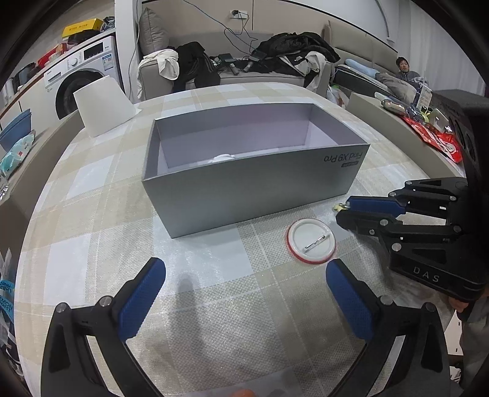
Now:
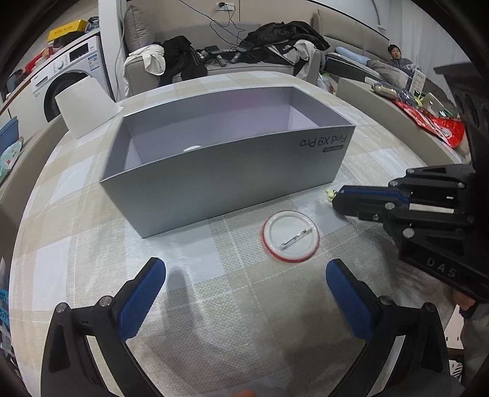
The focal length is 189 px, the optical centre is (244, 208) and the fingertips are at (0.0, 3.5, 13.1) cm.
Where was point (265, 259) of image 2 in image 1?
[290, 260]
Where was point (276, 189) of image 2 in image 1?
[298, 198]
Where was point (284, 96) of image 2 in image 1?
[304, 112]
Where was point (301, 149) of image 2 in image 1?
[322, 164]
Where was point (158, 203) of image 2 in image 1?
[193, 206]
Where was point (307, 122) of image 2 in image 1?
[326, 138]
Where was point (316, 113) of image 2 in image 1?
[334, 130]
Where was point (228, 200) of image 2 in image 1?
[255, 206]
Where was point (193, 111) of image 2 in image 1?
[218, 121]
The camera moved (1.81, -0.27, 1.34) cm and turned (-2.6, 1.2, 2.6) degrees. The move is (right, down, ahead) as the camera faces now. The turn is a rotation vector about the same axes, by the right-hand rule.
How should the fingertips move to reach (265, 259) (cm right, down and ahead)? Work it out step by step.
Same point in image 1: (290, 260)
Lens distortion: too large to triangulate
Depth by eye ~ 12.4 cm
Right of the camera = (x - centre x) * depth / focal length = (265 - 244) * 12.4 / 189 = 1.4 cm
Down from the camera = (y - centre y) * depth / focal length = (259 - 208) * 12.4 / 189 = 3.3 cm
Offset = (right, down, depth) - fingertips = (1.4, 3.3, 12.4) - (0.0, 3.5, 13.1) = (1.4, -0.2, -0.7) cm
Between the fingers? yes
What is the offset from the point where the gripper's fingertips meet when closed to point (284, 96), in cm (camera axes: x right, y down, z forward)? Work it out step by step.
Same point in image 1: (304, 112)
Lens distortion: too large to triangulate
Depth by eye ~ 18.1 cm
Right of the camera ~ 4.5 cm
Down from the camera ~ -12.5 cm
Offset = (right, down, depth) - fingertips = (4.5, -12.5, 18.1) - (0.0, 3.5, 13.1) = (4.5, -16.0, 5.0) cm
Between the fingers? no
